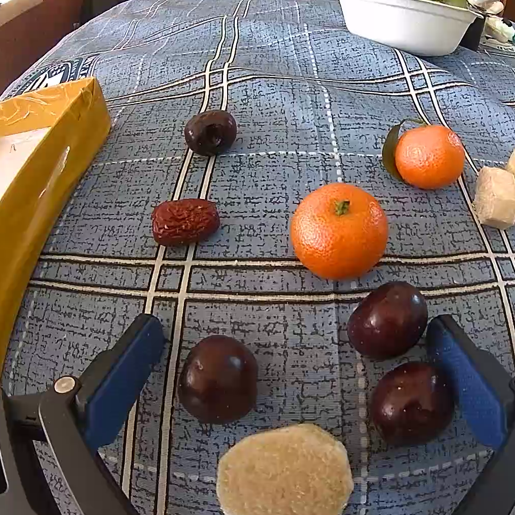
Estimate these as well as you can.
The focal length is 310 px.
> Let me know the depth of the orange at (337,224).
About 10.7 cm from the camera.
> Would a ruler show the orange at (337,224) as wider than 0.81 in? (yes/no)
yes
